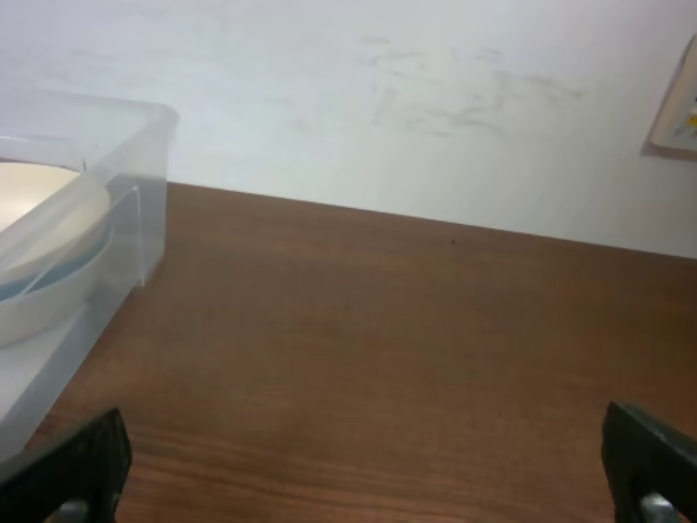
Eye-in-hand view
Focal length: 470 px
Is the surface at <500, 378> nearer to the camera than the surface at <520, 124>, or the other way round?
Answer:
the surface at <500, 378>
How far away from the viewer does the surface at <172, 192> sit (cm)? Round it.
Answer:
60 centimetres
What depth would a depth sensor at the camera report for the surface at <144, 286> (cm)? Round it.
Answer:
42 centimetres
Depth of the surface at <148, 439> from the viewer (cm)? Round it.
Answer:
28 centimetres
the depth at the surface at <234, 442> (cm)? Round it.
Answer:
29 centimetres
